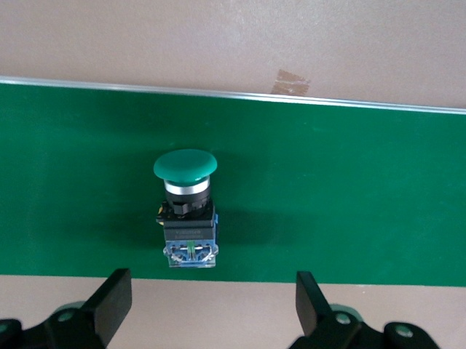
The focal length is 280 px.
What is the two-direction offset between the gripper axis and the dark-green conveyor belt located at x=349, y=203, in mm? Go 96 mm right and 33 mm up.
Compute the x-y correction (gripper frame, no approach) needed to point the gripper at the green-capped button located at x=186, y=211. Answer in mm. The gripper should go 20 mm left and 35 mm up.
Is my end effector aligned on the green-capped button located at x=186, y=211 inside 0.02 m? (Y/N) N
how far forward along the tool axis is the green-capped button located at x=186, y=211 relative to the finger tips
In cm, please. Estimated 2 cm.
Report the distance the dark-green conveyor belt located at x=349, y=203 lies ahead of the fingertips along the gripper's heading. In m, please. Around 0.05 m forward.
